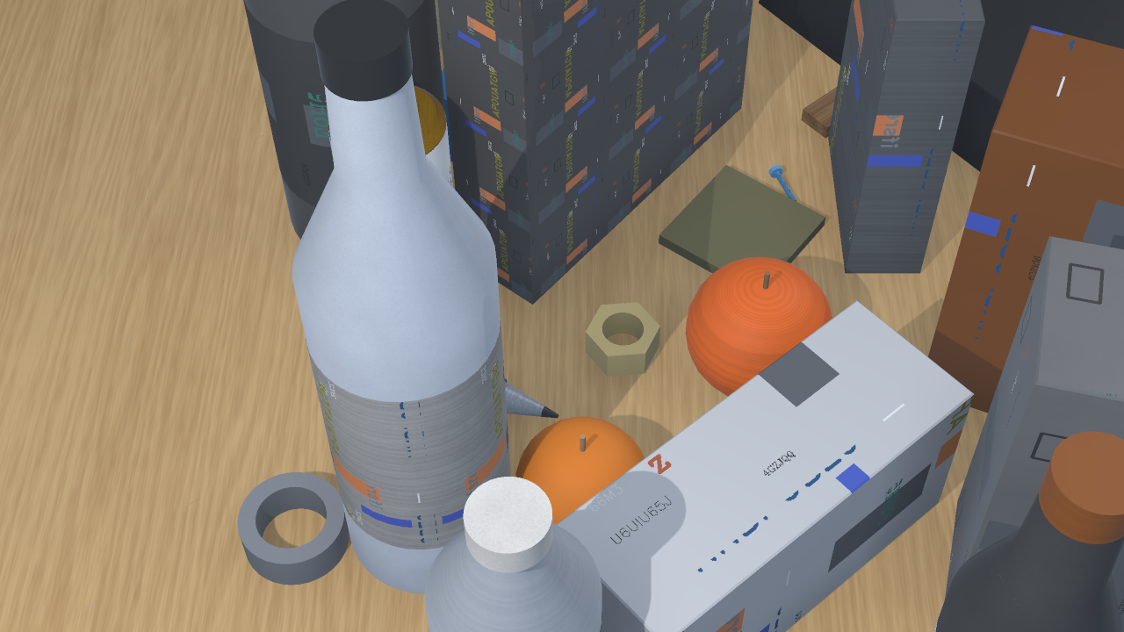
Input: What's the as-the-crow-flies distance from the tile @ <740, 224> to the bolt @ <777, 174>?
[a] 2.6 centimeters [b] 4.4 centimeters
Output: b
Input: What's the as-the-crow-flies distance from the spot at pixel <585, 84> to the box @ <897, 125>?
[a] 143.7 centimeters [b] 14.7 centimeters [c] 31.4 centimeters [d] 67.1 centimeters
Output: b
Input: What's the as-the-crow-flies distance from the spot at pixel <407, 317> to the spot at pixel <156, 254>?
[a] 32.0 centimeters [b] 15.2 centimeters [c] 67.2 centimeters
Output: a
